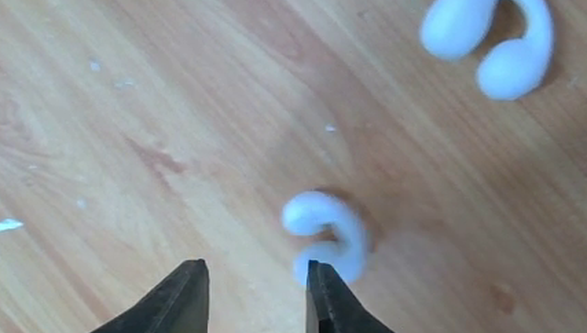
point-to-point distance the point at column 211, row 76–the point at column 367, row 240 (cm):
6
the point at column 474, row 165 → the point at column 473, row 124 length (cm):
1
distance from camera to the point at column 474, row 165 (cm):
15
range the point at column 107, row 183 to the point at column 83, row 130 (cm):
2
closer one (the point at column 473, row 124, the point at column 107, row 183):
point at column 473, row 124
the point at column 367, row 240 distance from viewpoint (cm):
17
camera-to-point at column 211, row 76 distance (cm):
17
the point at column 407, row 158 camera depth (cm):
15
